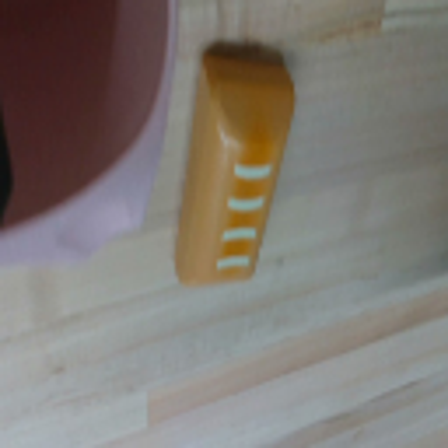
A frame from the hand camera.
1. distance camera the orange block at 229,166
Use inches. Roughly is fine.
Maybe 8 inches.
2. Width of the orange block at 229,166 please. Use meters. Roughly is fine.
Close to 0.04 meters.
